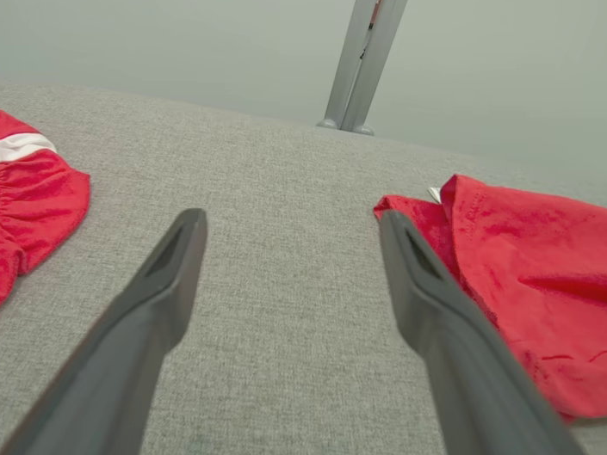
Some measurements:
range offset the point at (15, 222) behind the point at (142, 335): 12.9 cm
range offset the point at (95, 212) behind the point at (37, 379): 7.3 cm
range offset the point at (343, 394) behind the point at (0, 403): 3.5 cm
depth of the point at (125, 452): 6.3 cm
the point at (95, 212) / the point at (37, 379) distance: 10.0 cm
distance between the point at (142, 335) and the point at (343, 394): 13.2 cm
